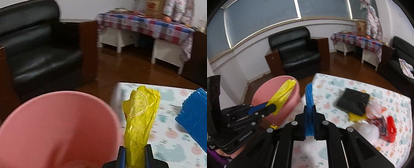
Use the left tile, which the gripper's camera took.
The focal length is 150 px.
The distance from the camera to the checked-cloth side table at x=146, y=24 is five feet.
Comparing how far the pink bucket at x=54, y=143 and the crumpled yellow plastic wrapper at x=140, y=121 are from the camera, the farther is the pink bucket.
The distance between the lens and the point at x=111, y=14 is six feet.
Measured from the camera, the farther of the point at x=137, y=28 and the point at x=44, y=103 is the point at x=137, y=28.
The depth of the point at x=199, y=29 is four feet.
